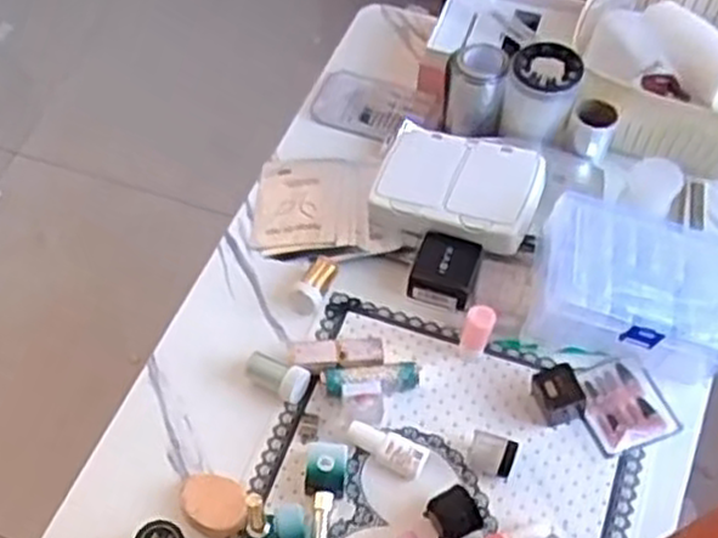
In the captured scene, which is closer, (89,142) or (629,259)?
(629,259)

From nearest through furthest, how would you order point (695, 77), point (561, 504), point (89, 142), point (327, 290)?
point (561, 504) < point (327, 290) < point (695, 77) < point (89, 142)

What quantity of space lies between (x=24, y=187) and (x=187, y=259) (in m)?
0.384

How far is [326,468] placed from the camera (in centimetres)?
65.4

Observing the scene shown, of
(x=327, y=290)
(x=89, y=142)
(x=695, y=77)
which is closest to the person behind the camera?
(x=327, y=290)

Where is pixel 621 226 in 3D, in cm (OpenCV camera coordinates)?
(20.6, -3.1, 71.7)

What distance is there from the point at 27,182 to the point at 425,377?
4.486 ft

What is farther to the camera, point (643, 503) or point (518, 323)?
point (518, 323)

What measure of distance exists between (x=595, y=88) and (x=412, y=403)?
1.090ft

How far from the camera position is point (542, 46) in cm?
84.0

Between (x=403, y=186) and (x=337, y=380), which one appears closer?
(x=337, y=380)

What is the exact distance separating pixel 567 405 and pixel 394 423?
137 millimetres

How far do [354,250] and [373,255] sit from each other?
18mm

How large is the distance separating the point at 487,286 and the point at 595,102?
0.192m

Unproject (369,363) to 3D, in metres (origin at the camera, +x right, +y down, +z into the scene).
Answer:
(0.009, 0.080, 0.714)

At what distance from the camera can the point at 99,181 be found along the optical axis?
71.69 inches

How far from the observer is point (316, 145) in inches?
34.76

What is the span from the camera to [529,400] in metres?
0.718

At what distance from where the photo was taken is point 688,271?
0.739m

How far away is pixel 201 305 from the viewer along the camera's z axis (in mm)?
768

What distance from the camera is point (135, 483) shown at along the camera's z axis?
2.207ft

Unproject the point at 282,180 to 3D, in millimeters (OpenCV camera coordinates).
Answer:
(-76, -85, 848)

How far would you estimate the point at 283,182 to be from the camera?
0.844 metres
